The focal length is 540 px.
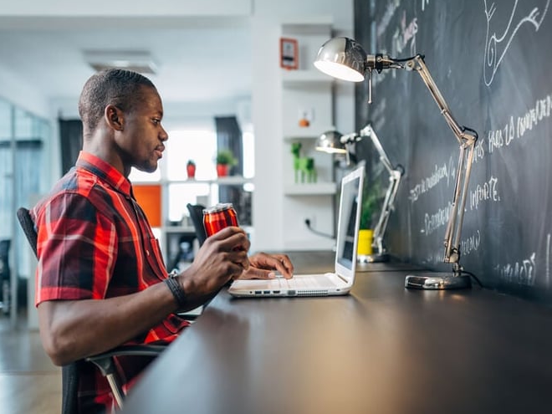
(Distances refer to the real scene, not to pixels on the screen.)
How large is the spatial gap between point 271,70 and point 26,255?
14.5ft

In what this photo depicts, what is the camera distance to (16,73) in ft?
21.7

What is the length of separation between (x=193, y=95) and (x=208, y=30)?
2.96 m

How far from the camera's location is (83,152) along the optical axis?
132cm

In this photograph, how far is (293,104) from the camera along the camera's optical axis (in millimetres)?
3521

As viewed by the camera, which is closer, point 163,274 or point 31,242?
point 31,242

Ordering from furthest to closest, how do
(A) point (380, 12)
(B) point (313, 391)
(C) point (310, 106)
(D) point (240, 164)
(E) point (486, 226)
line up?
1. (D) point (240, 164)
2. (C) point (310, 106)
3. (A) point (380, 12)
4. (E) point (486, 226)
5. (B) point (313, 391)

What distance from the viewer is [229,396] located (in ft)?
1.70

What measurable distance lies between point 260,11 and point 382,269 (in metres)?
2.39

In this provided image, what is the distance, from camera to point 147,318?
1.06 m

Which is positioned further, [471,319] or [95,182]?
[95,182]

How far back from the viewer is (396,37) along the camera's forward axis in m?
2.32

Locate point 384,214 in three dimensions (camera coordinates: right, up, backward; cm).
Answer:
(45, -3, -221)

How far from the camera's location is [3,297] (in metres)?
6.65

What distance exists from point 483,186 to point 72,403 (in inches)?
41.2

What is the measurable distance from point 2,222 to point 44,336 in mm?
6157

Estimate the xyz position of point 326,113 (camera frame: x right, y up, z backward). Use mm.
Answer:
(336, 621, -3536)

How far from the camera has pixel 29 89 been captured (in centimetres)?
723

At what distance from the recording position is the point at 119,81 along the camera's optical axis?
1.35m

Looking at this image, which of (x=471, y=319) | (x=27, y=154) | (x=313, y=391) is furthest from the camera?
(x=27, y=154)

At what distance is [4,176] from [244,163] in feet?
11.6

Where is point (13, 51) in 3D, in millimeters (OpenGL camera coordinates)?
(-2781, 1651, -5758)

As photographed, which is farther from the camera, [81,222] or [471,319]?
[81,222]
